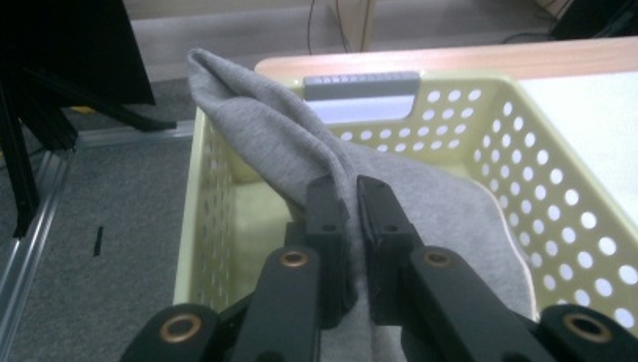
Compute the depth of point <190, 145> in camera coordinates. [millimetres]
Measured from the camera, point <190, 145> is 1175 mm away.
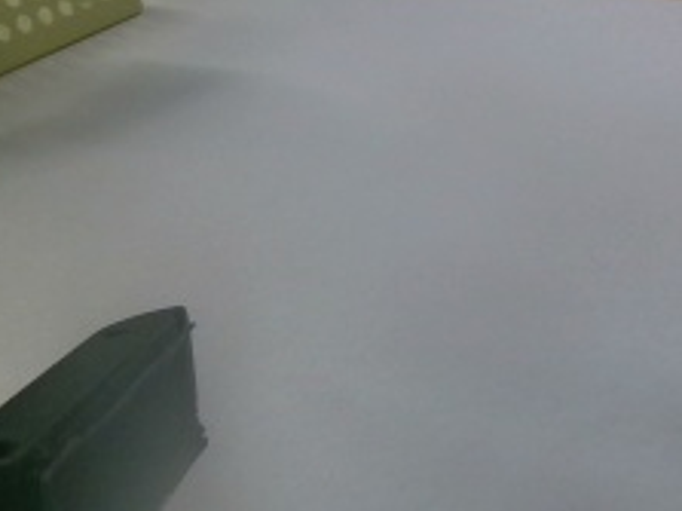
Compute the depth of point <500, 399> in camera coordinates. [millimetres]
Measured from the camera, point <500, 399> is 172 mm away.
